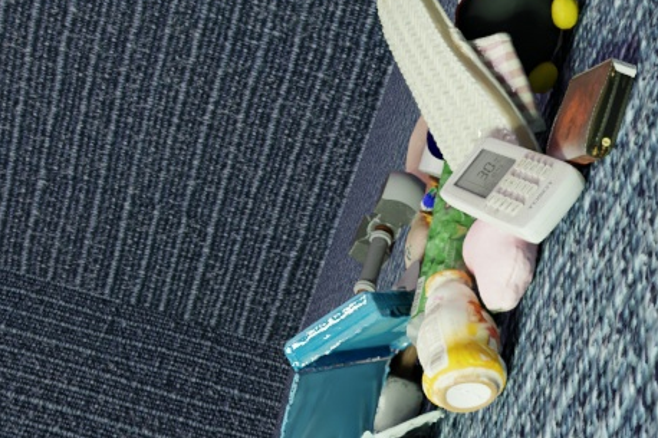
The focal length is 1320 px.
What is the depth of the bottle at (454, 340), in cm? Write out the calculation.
Edge pixels: (442, 271), (472, 412)
Physical span across the line of sight ≈ 10.8 cm
Span in the image = √((472 − 442)² + (412 − 271)²) = 144 px
Distance = focal length × physical span ÷ span in the image = 1320 × 10.8 ÷ 144 = 99.0 cm
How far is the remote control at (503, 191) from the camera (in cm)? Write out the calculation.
Edge pixels: (463, 164), (569, 211)
Physical span across the line of sight ≈ 8.4 cm
Span in the image = √((569 − 463)² + (211 − 164)²) = 116 px
Distance = focal length × physical span ÷ span in the image = 1320 × 8.4 ÷ 116 = 95.6 cm
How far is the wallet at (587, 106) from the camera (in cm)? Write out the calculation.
Edge pixels: (608, 59), (573, 164)
Physical span across the line of sight ≈ 7.8 cm
Span in the image = √((608 − 573)² + (164 − 59)²) = 111 px
Distance = focal length × physical span ÷ span in the image = 1320 × 7.8 ÷ 111 = 92.8 cm
